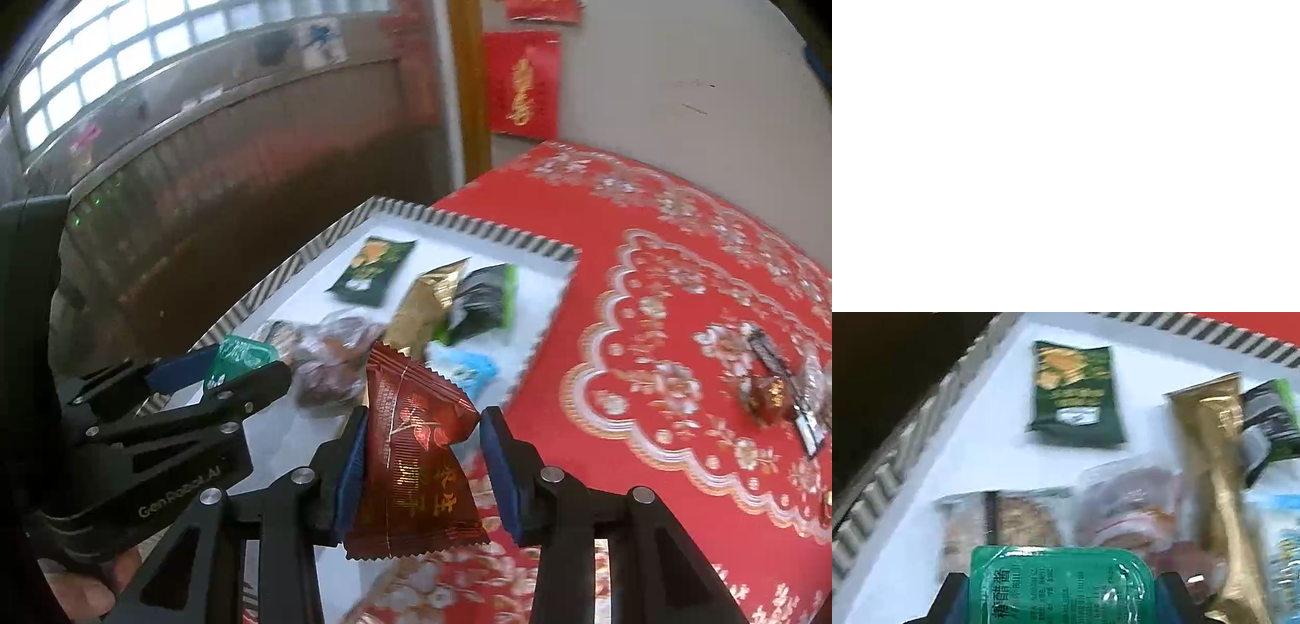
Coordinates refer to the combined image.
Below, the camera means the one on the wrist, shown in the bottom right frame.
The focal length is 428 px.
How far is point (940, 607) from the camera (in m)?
0.10
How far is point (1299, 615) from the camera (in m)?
0.16
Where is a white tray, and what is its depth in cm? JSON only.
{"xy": [1055, 316], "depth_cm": 29.4}
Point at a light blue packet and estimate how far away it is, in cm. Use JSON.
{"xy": [1296, 572], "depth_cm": 16.6}
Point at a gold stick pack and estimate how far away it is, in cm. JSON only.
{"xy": [1220, 496], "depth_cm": 17.5}
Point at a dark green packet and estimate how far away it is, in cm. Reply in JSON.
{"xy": [1076, 395], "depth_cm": 24.2}
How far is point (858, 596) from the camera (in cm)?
16.7
